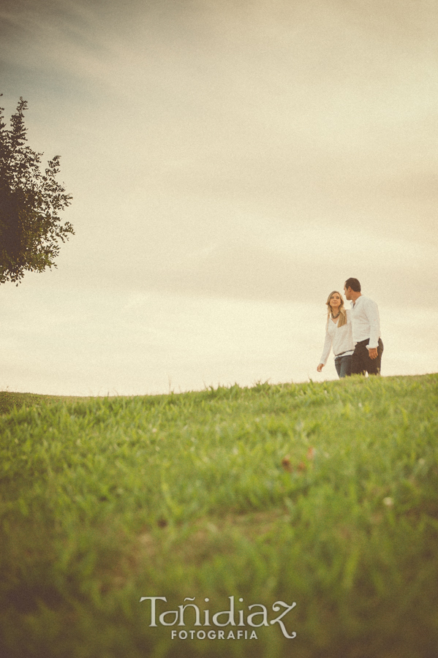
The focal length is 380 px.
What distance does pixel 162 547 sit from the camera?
2383 millimetres

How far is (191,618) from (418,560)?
1.28 m

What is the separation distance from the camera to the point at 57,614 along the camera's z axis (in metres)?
1.97

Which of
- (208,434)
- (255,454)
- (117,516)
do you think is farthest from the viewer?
(208,434)

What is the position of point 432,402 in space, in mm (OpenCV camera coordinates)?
(2834, 976, 5000)

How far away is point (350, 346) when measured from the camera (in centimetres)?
920

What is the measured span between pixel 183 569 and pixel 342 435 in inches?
95.8

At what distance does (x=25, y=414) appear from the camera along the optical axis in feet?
20.8

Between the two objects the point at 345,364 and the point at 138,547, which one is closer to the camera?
the point at 138,547

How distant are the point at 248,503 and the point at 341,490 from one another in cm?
70

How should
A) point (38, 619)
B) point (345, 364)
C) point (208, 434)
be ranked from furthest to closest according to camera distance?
point (345, 364) > point (208, 434) > point (38, 619)

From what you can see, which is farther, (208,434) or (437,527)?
(208,434)

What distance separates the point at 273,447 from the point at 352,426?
3.62 ft

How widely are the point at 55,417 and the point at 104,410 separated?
75cm

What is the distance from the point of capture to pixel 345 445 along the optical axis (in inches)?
143

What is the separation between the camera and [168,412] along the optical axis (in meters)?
5.91

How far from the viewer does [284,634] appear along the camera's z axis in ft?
5.67

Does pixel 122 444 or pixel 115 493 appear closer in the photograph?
pixel 115 493

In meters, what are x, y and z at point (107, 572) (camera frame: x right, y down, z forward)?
(-0.68, 1.47, 2.28)

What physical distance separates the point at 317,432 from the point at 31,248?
58.4ft

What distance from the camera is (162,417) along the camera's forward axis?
5.73 m

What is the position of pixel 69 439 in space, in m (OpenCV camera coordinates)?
(-2.01, 1.49, 5.06)

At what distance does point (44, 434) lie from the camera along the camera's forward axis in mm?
5316
